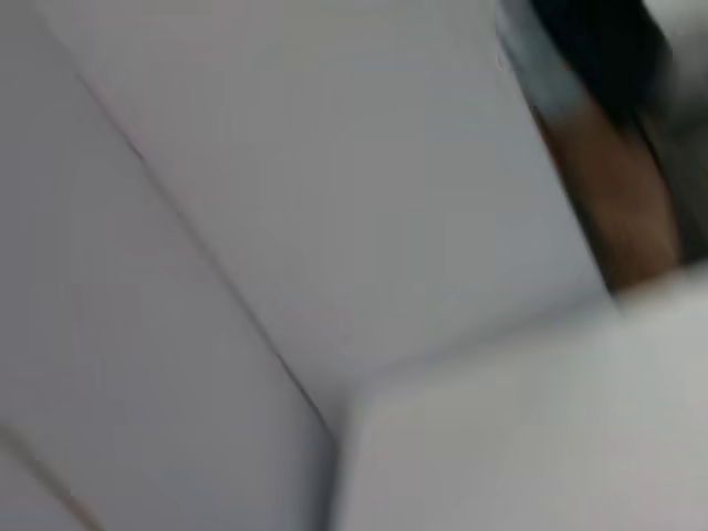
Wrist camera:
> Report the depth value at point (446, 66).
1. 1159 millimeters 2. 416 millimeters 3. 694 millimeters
3
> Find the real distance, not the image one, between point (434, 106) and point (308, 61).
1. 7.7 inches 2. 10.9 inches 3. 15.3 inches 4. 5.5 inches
4
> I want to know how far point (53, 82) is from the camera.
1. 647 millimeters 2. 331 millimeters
1
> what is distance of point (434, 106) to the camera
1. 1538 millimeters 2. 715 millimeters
2
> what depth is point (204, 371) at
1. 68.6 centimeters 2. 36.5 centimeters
1
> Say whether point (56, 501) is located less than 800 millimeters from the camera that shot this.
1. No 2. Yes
2
